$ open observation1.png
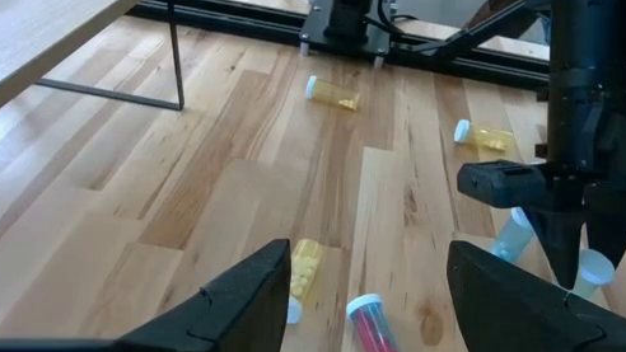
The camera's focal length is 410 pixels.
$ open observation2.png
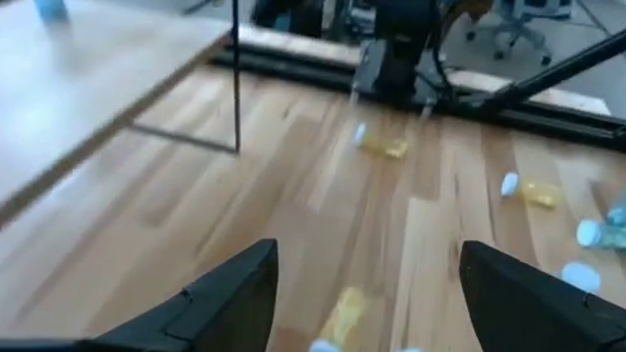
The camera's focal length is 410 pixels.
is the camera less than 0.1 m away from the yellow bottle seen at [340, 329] no
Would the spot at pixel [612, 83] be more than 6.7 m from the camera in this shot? no
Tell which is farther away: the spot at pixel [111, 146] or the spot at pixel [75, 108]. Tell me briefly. The more distant is the spot at pixel [111, 146].
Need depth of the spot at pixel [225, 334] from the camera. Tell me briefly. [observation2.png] That's 0.067 m.
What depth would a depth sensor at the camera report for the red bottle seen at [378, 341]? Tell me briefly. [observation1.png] Around 0.267 m.
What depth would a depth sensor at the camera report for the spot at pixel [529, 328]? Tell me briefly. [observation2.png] Somewhere near 0.073 m.
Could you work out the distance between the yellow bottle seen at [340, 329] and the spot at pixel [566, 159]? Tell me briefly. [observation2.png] I get 0.411 m.
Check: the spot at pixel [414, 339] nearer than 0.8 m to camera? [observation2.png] yes
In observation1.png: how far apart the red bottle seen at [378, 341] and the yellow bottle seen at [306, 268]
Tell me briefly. It's about 0.082 m.
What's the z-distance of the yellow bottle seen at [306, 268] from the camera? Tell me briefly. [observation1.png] Looks like 0.322 m.
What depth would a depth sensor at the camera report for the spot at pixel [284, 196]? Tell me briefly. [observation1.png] 0.378 m, roughly.
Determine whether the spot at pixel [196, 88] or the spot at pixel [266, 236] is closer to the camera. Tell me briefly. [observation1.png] Going with the spot at pixel [266, 236].
